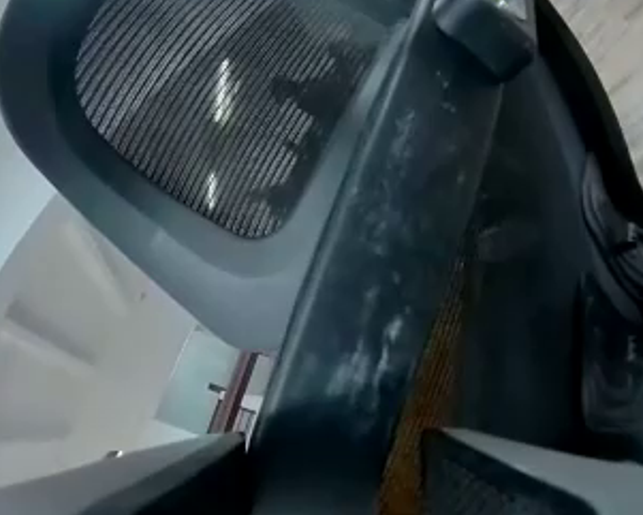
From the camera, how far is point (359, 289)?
8.4 centimetres

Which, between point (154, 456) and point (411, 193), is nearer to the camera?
point (154, 456)

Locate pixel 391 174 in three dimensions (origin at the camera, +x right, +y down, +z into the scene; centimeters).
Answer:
(2.0, -2.3, 8.7)

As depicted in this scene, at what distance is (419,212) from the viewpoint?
0.09 metres

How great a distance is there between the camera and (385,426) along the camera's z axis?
81mm

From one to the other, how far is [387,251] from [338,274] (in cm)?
1.5

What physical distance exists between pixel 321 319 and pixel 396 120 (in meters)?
0.06

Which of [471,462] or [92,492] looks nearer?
[92,492]

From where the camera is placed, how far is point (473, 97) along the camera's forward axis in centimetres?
9.2

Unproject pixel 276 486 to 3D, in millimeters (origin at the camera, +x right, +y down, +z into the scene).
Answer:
(-13, 64, 78)

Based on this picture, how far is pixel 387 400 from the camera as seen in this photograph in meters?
0.08

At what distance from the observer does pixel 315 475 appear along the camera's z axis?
7.9 cm

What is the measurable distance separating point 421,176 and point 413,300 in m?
0.04

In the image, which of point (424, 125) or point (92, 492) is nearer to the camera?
point (92, 492)

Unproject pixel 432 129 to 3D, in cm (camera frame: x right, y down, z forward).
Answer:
(3.3, -3.8, 9.0)

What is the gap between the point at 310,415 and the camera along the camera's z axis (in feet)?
0.27

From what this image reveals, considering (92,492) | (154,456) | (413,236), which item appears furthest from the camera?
(413,236)

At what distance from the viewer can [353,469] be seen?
0.08 meters

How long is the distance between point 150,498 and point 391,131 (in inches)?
4.05

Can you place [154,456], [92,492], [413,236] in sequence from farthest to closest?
[413,236]
[154,456]
[92,492]

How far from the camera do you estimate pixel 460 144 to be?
0.09 m

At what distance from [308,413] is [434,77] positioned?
0.349 ft

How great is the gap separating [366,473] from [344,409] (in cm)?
2.1
